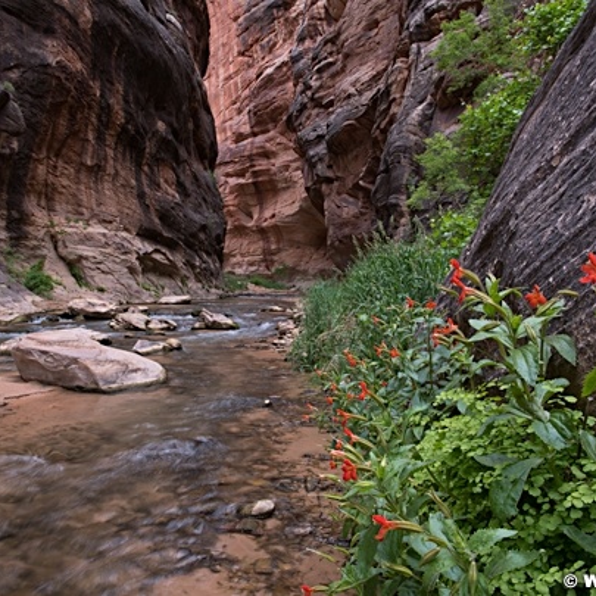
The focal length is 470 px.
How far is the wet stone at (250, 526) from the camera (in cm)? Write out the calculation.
Edges: (236, 523), (263, 528)
Real size: about 14.4 cm
Apparent size = sqrt((263 - 236)^2 + (528 - 523)^2) = 27 px
Distance from the camera = focal length * real size / apparent size = 470 * 14.4 / 27 = 250.7 cm
